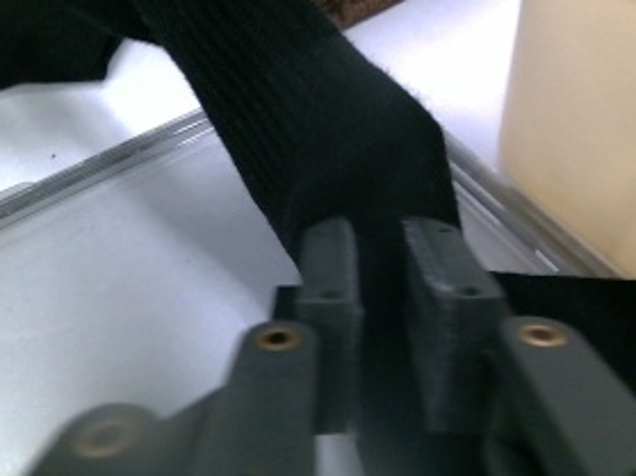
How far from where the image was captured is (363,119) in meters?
0.094

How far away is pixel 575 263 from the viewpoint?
0.443 ft

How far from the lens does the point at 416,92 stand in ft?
0.609

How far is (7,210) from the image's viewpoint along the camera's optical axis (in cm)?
16.8

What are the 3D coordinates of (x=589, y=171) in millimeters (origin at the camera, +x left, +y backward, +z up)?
(-68, -121, 17)

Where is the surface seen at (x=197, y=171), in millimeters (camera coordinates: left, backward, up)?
(42, -172, 23)

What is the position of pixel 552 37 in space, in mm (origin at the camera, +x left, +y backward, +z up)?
(-53, -109, 46)

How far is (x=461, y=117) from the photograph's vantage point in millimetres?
175

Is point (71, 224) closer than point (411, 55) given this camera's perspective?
Yes

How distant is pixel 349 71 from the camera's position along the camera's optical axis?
92 millimetres

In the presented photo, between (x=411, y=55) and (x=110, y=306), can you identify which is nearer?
(x=110, y=306)

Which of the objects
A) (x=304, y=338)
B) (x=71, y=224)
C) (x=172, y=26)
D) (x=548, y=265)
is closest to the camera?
(x=304, y=338)

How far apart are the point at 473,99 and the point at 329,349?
0.467ft

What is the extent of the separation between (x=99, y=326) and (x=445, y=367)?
108 millimetres

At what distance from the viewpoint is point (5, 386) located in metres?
0.134

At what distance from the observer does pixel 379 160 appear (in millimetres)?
96

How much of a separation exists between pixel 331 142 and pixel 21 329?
109mm

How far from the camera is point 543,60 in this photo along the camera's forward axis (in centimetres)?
11.5

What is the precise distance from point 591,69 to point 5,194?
18.1 centimetres

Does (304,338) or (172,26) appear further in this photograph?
(172,26)

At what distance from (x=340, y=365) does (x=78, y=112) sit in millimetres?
176

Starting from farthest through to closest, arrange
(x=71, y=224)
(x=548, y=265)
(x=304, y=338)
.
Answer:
(x=71, y=224), (x=548, y=265), (x=304, y=338)

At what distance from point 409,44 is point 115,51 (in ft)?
0.421
